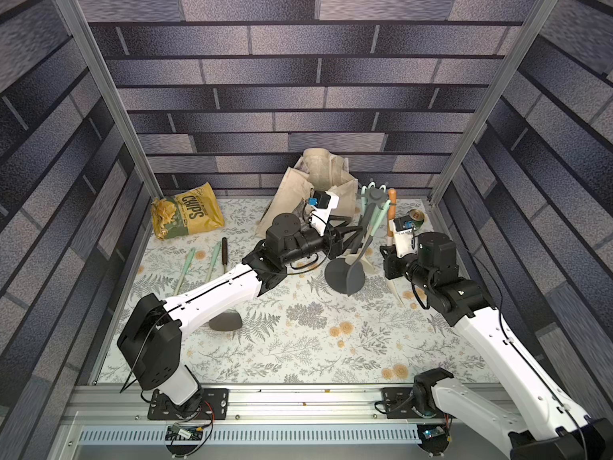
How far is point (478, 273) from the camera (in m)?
0.998
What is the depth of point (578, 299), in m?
0.660
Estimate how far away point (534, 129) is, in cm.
77.1
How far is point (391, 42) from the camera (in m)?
0.826
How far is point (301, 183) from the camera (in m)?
0.921
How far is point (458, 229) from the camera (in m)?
1.123
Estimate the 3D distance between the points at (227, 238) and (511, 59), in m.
1.047
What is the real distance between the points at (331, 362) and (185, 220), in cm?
68.0
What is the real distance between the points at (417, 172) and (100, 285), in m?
1.215
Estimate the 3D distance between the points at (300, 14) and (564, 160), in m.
0.749
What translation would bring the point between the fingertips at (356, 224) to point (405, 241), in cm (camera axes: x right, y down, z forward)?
10.7, 4.1, -2.2
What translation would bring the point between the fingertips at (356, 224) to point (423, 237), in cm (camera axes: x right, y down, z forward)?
11.1, 2.7, -9.9
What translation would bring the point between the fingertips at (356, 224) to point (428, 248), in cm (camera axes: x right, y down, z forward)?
10.9, 4.8, -12.3
